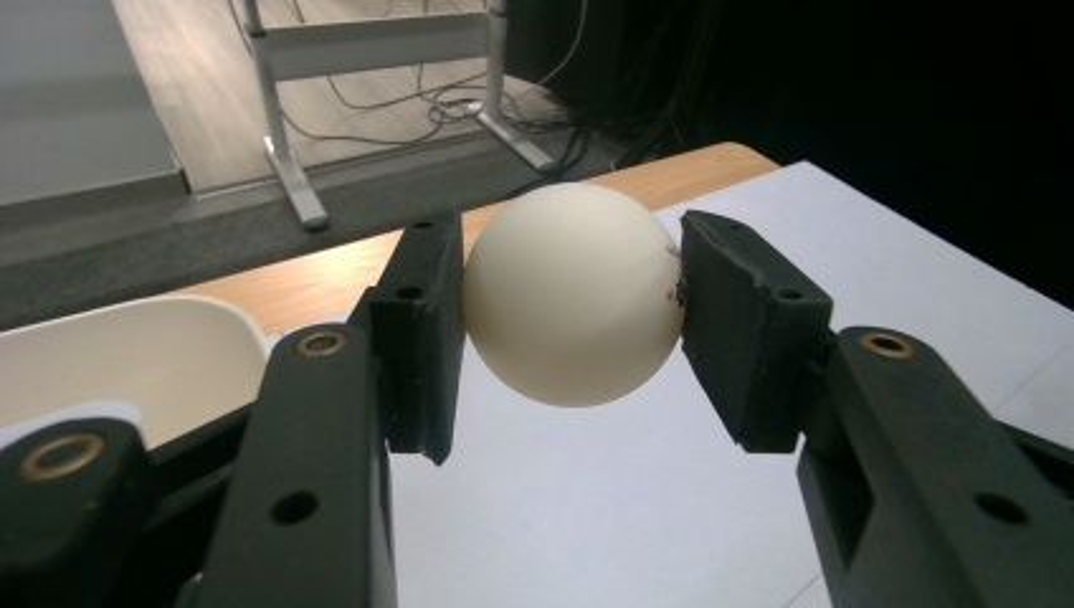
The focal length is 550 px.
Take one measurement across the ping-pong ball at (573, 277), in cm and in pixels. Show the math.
Actual size ≈ 4.6 cm
Endpoints: (573, 183), (573, 404)
Size in the image = 404 − 183 = 221 px
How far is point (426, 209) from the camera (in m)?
1.656
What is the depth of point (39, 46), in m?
1.228
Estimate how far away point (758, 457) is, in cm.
33.9
